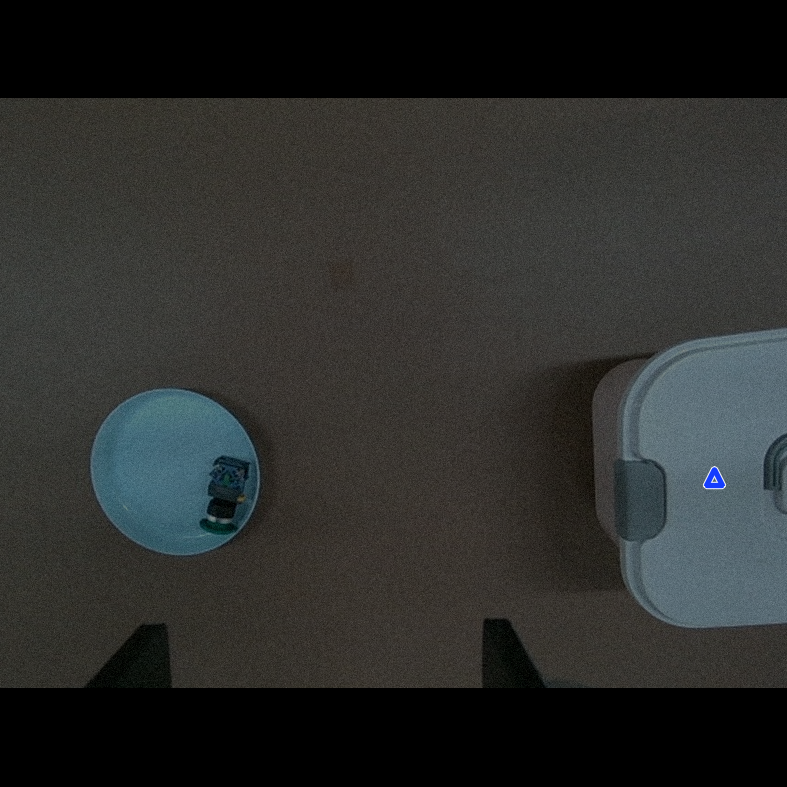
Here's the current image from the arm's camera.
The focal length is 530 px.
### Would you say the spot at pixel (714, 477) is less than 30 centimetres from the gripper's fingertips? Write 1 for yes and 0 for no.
0

